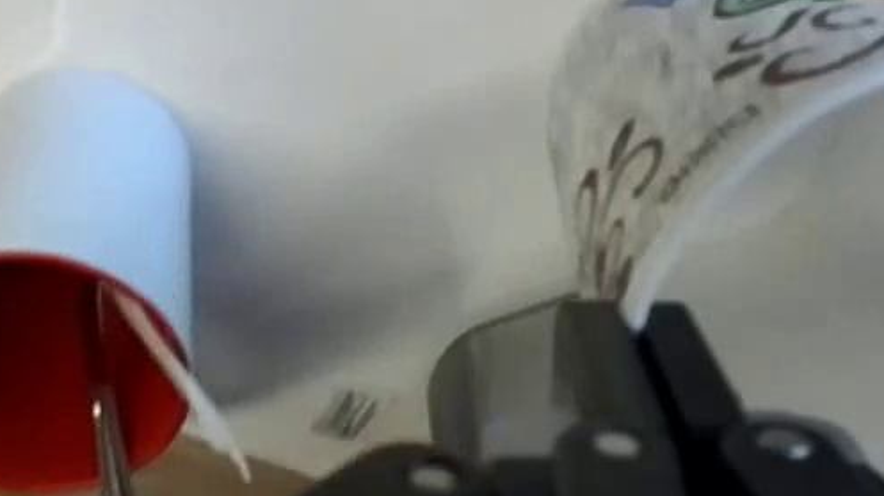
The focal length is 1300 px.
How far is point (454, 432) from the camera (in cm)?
50.1
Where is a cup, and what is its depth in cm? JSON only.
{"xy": [59, 223], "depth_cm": 35.5}
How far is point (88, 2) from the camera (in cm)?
41.7
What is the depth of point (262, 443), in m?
0.546
